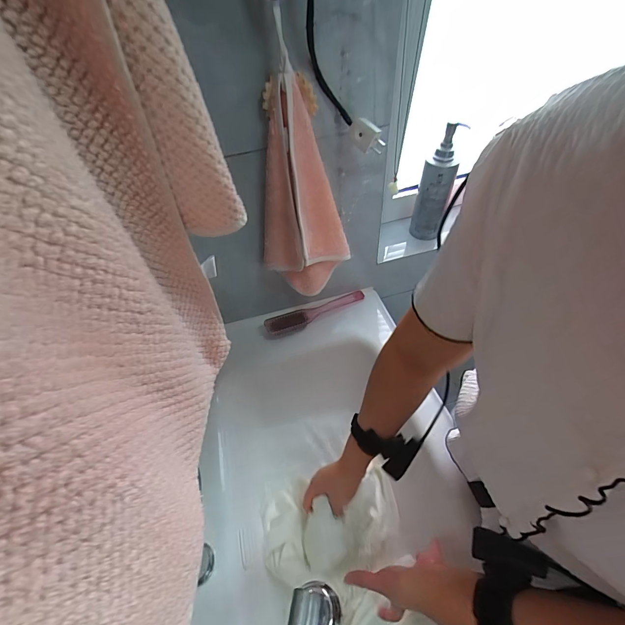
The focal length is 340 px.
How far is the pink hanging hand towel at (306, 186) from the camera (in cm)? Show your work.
Opposite edges: (268, 84), (324, 287)
Actual size across the view: about 33.2 cm
Apparent size = sqrt((324 - 268)^2 + (287 - 84)^2) = 211 px
Depth = focal length * actual size / apparent size = 340 * 33.2 / 211 = 53.5 cm
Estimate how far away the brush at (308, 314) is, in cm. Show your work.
Opposite edges: (265, 330), (363, 299)
Actual size across the view: about 22.6 cm
Apparent size = sqrt((363 - 265)^2 + (330 - 299)^2) = 103 px
Depth = focal length * actual size / apparent size = 340 * 22.6 / 103 = 74.6 cm
